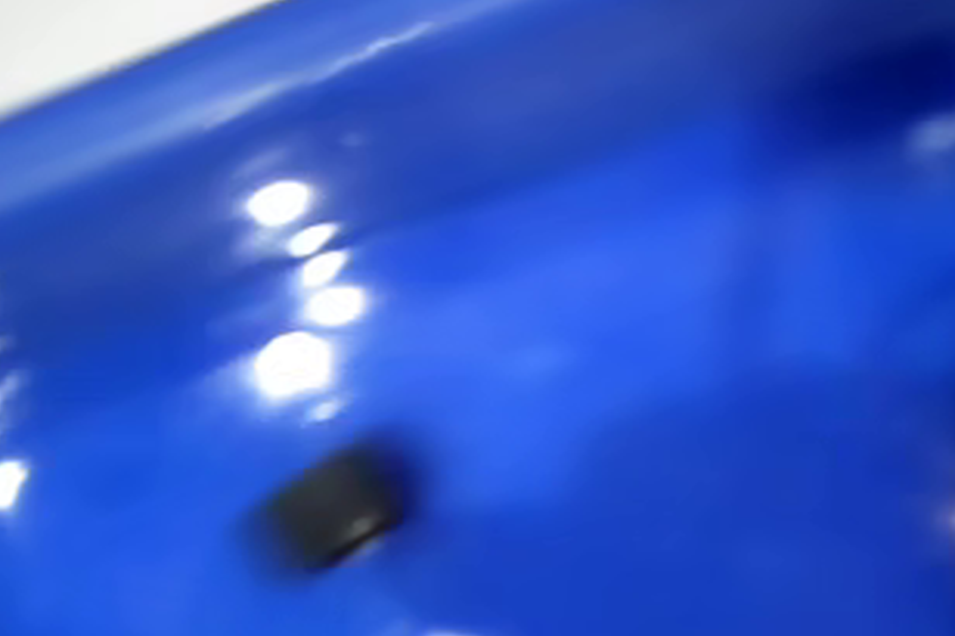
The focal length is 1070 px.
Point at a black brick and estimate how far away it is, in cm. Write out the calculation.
Location: (333, 507)
Opposite edges: (266, 554), (405, 461)
Size in the image = √((405 − 266)² + (554 − 461)²) = 167 px
Real size ≈ 2.3 cm
Depth = focal length × real size / size in the image = 1070 × 2.3 / 167 = 14.7 cm
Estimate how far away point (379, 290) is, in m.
0.151
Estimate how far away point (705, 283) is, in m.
0.148
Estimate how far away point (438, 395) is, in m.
0.153
